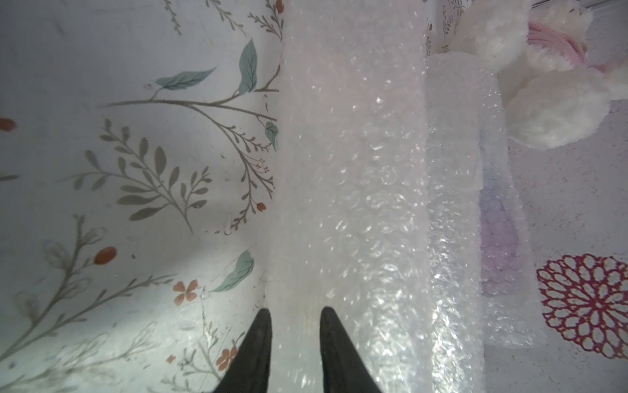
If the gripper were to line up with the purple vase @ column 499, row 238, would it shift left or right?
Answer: right
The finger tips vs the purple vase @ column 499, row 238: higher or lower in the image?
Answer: lower
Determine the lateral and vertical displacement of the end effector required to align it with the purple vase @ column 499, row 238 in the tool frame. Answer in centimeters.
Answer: right 17.4cm, then down 2.9cm
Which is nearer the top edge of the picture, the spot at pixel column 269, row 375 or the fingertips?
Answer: the fingertips
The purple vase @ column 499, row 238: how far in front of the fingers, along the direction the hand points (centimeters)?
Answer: 9.0cm
